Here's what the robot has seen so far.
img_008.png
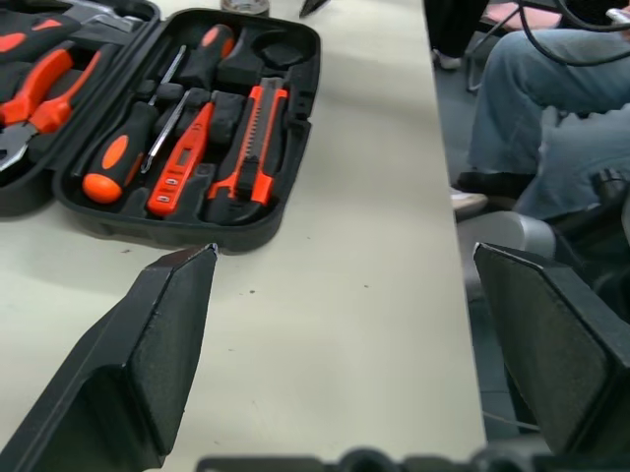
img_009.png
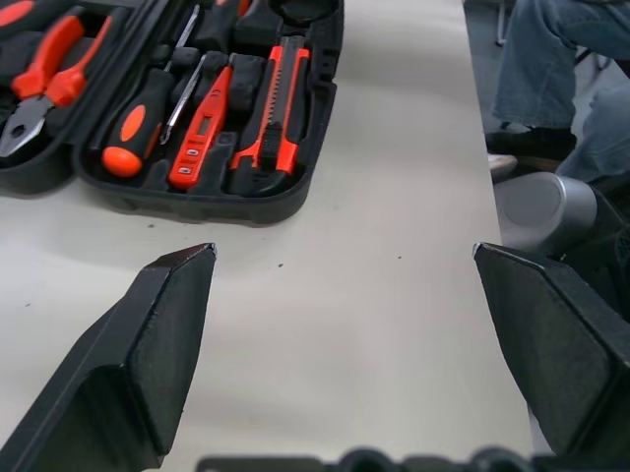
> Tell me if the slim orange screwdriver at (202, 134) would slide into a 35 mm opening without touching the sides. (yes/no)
Yes.
